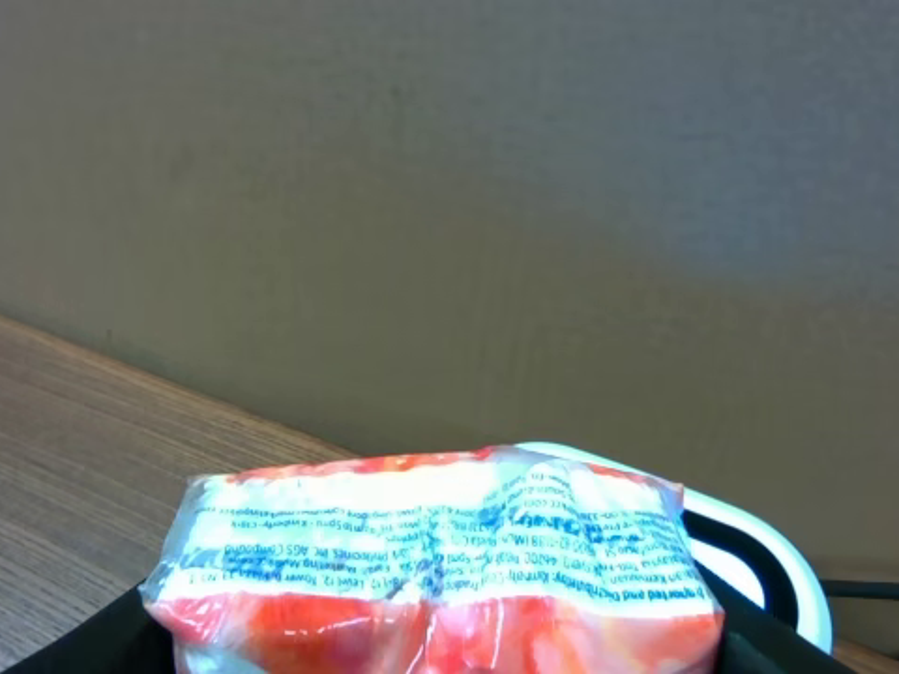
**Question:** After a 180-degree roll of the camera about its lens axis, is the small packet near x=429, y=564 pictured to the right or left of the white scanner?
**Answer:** Right.

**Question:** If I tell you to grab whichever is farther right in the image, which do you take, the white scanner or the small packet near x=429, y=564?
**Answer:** The white scanner.

